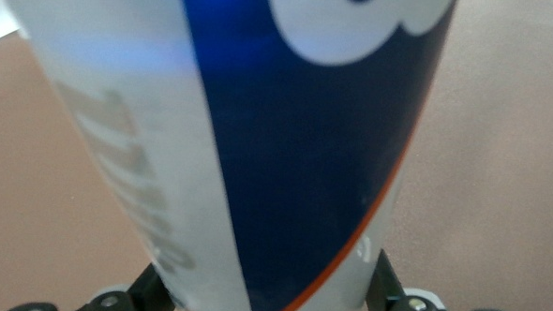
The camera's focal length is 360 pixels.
Prompt: Measure how far the can is from the gripper's fingertips. Say it as you would aloud.
Response: Five inches.

